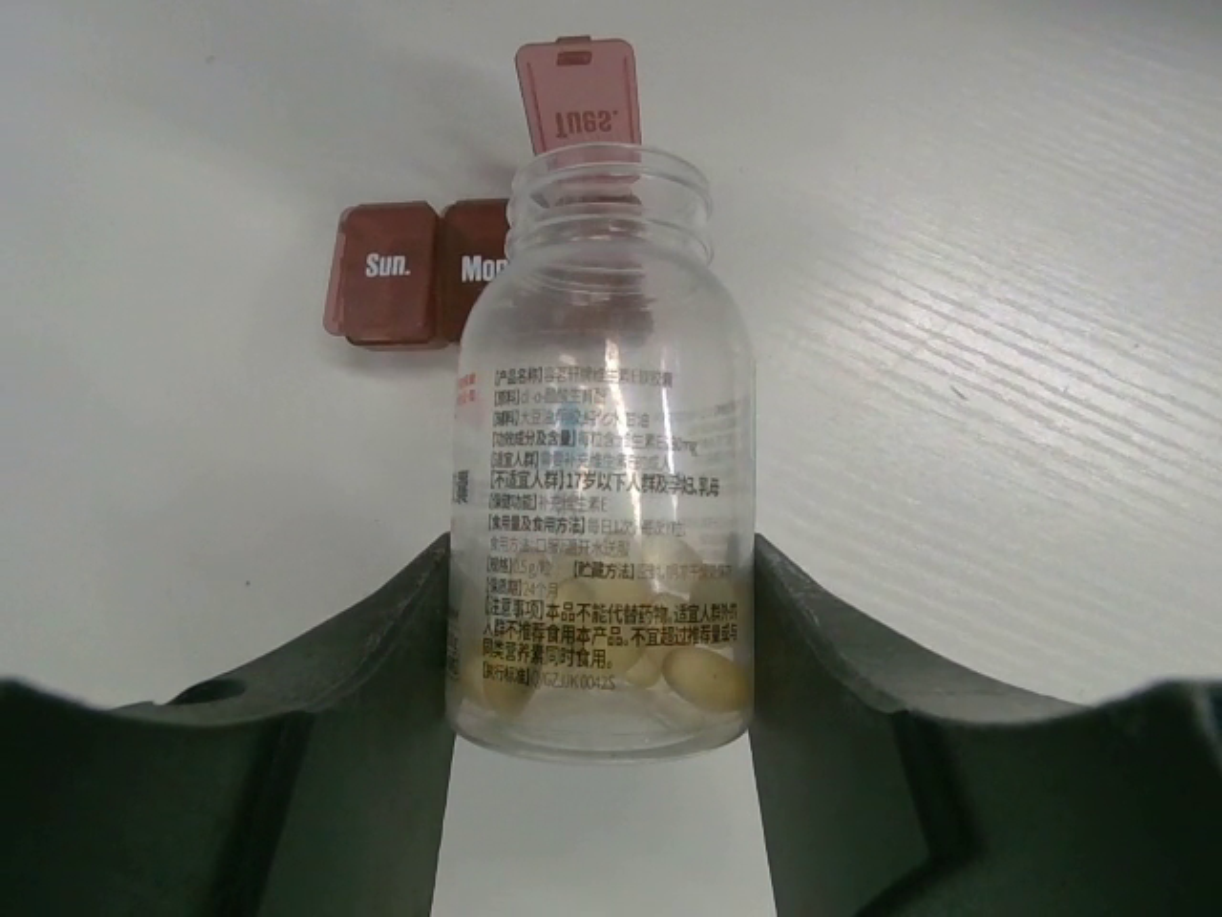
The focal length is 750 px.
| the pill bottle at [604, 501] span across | 0.047 metres |
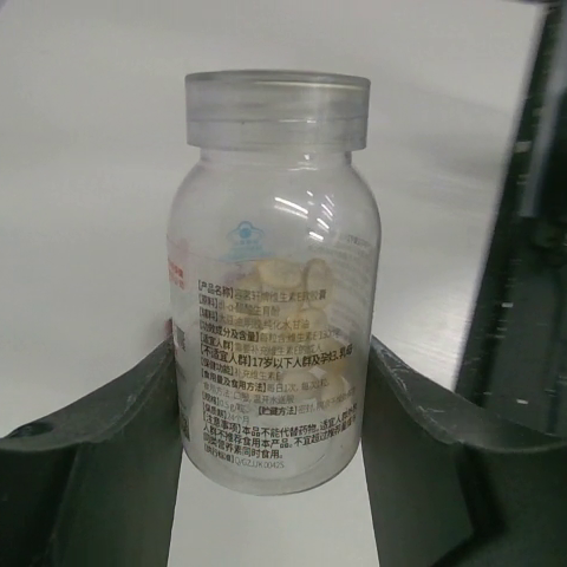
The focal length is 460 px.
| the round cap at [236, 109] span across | 0.013 metres |
